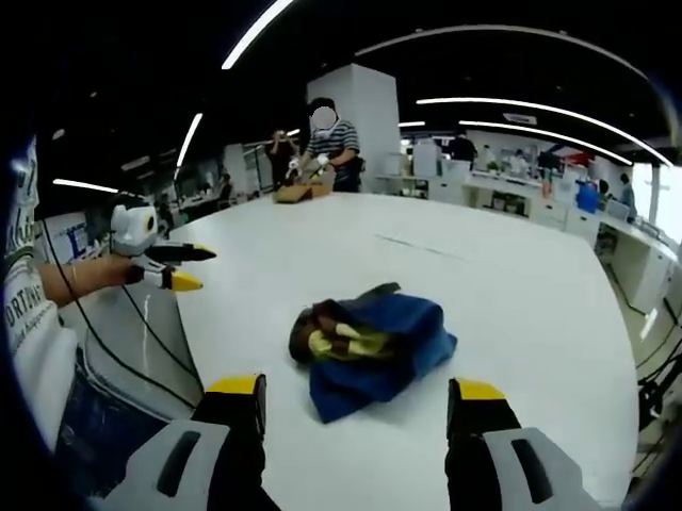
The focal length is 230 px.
How far into the scene is pixel (308, 253), counting from the camera in meters? Return JSON.
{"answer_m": 0.608}
Depth difference? pixel (278, 283) vs. pixel (432, 388). Use meters. Return JSON.
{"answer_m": 0.247}
Say the depth of pixel (499, 172). Use meters. Return JSON.
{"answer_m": 4.122}
Compute the depth of pixel (471, 100) in camera coordinates. Use meters. Return JSON.
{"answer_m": 3.240}
Tell me the distance between the camera and pixel (463, 180). Use meters. Return JSON.
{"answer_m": 2.109}
What's the camera depth reading for pixel (200, 341) in meters? Return JSON.
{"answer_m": 0.317}
Find the real distance, not the image one, between pixel (308, 253) and pixel (499, 172). Use meters. Return JSON.
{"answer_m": 5.529}
